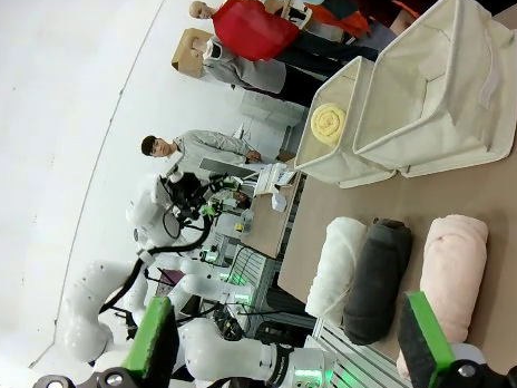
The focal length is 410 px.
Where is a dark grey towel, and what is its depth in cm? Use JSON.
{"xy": [382, 261], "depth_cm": 62.9}
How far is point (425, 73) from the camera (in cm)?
73.6
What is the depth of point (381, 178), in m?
0.83
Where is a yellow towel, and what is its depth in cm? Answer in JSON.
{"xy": [329, 116], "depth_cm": 77.5}
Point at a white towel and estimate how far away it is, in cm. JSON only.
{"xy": [329, 290], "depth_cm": 77.2}
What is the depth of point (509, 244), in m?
0.45
